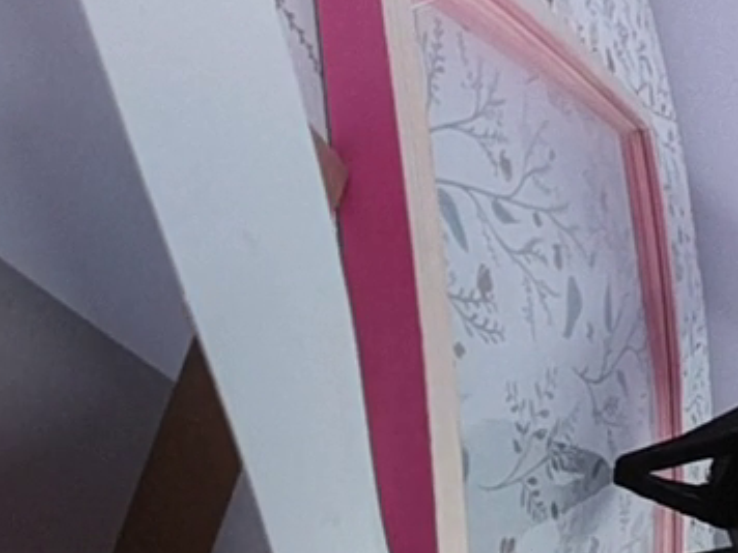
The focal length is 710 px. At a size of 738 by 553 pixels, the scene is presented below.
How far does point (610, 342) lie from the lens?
0.35m

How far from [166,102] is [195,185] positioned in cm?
1.6

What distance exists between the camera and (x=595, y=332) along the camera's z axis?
32.6 centimetres

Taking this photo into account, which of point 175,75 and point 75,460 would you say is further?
point 175,75

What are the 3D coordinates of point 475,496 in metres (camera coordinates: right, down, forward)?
(0.033, 0.067, 0.208)

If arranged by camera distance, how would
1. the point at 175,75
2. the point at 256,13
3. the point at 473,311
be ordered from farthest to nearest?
the point at 473,311
the point at 256,13
the point at 175,75

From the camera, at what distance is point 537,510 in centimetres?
24.8

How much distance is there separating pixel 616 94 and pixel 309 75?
248 mm

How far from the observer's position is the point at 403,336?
156mm

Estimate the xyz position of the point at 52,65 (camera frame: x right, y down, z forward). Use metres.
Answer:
(-0.049, -0.035, 0.102)

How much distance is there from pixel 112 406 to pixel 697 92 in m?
0.76

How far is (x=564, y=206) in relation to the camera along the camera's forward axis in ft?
1.02

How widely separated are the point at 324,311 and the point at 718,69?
71.0 cm

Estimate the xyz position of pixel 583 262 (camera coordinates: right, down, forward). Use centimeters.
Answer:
(10.1, -0.8, 32.3)

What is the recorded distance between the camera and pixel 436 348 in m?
0.16

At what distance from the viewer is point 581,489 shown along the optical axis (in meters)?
0.29

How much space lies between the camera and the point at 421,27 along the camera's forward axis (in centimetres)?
21.8

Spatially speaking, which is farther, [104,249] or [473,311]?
[473,311]

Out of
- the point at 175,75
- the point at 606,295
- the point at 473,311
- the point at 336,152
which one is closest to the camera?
the point at 175,75

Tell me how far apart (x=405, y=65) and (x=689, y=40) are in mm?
680

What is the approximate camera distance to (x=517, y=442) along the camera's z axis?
23.7cm

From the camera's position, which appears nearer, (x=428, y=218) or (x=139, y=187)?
(x=139, y=187)

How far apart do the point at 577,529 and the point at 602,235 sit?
0.15m
